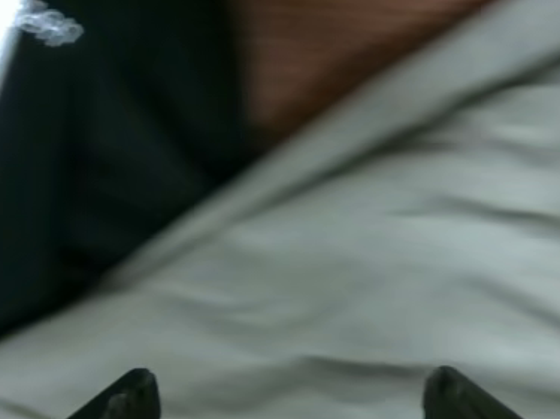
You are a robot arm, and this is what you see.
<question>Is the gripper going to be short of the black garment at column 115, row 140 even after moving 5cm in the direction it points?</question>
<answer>yes</answer>
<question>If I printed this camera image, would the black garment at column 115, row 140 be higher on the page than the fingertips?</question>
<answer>yes</answer>
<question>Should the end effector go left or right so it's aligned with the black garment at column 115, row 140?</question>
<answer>left</answer>
